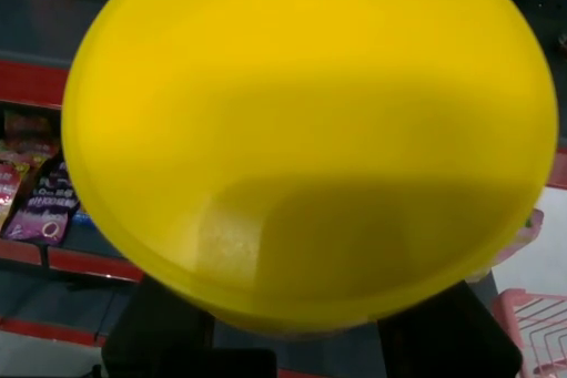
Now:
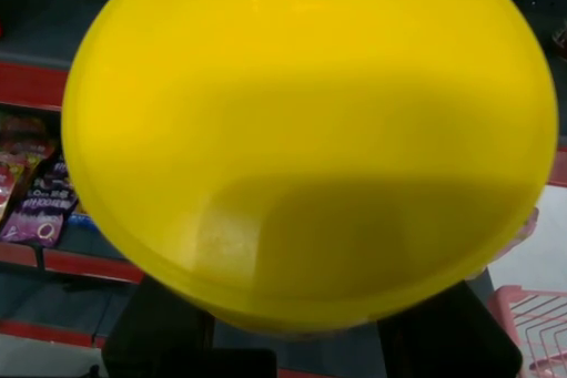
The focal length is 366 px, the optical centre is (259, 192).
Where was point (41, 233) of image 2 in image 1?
[46, 231]
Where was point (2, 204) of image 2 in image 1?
[8, 202]
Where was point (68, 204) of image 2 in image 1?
[72, 203]
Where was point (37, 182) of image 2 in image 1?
[42, 181]
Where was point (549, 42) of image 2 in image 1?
[556, 45]
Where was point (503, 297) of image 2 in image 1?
[507, 301]
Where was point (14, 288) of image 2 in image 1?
[19, 286]
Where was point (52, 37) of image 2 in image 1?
[58, 37]
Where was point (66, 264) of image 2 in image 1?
[69, 262]
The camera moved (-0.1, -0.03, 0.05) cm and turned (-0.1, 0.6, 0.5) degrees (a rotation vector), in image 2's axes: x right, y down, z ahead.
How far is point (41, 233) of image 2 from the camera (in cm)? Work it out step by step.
Match in image 1: (46, 231)
Lens distortion: small
Corrected for the turn = (46, 231) rotated by (0.1, -0.6, -0.5) degrees = (41, 232)
Parallax in y = 232 − 233 = -1 px, too small to triangulate
Estimated depth ≈ 69.5 cm
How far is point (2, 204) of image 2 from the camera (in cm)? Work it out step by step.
Match in image 1: (8, 202)
Lens distortion: small
Corrected for the turn = (8, 202) rotated by (0.1, -0.6, -0.5) degrees = (2, 204)
Parallax in x = 2 − 2 = 0 px, too small to triangulate
Estimated depth ≈ 72.0 cm
